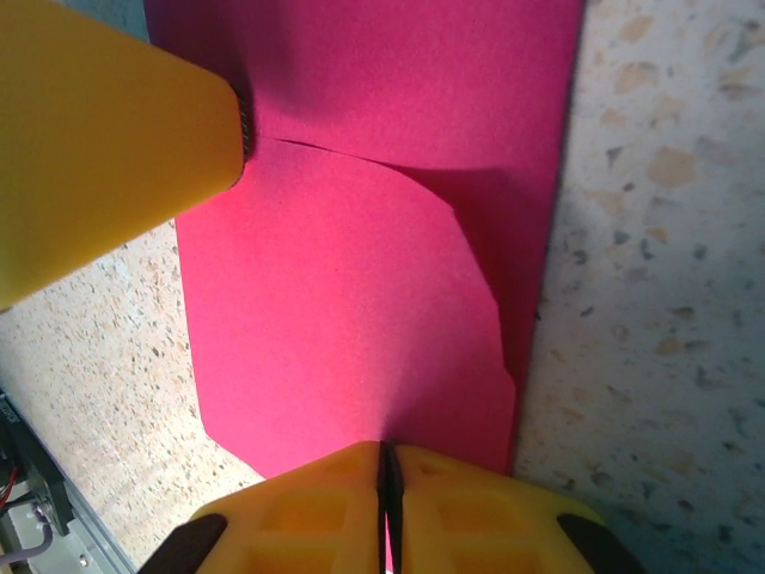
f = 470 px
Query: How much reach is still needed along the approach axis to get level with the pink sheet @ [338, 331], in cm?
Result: 1.0
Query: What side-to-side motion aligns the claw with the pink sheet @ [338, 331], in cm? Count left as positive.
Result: 1.0
